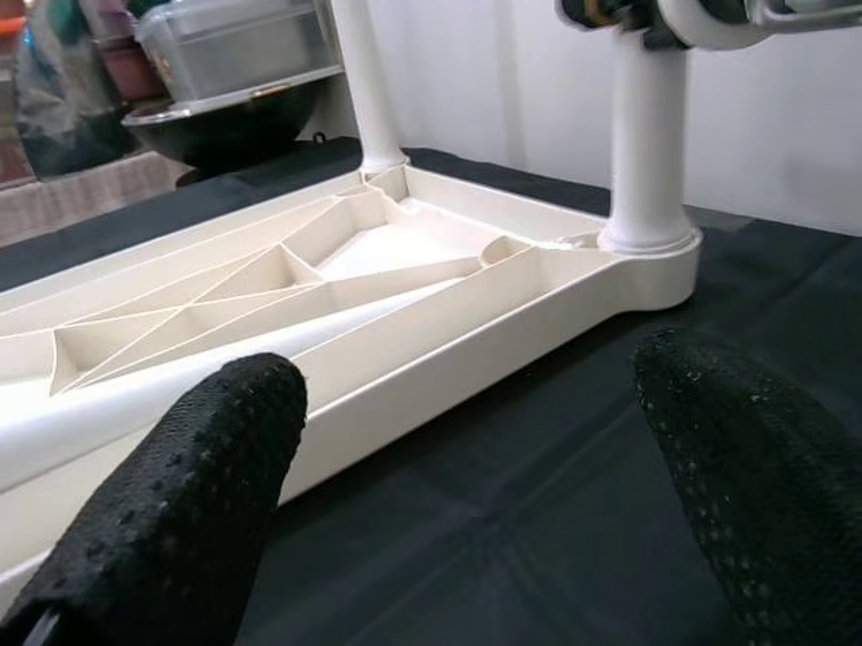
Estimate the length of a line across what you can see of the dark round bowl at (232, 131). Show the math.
True size ≈ 26.1 cm
Endpoints: (146, 144), (306, 121)
Size in pixels = sqrt((306 - 146)^2 + (144 - 121)^2) = 162 px
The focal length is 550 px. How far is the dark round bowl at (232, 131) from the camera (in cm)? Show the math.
Depth = focal length * true size / size in pixels = 550 * 26.1 / 162 = 88.6 cm
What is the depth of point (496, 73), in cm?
62.6
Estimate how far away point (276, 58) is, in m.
0.842
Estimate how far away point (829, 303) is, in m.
0.307
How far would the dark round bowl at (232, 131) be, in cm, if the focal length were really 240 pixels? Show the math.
Depth = focal length * true size / size in pixels = 240 * 26.1 / 162 = 38.7 cm
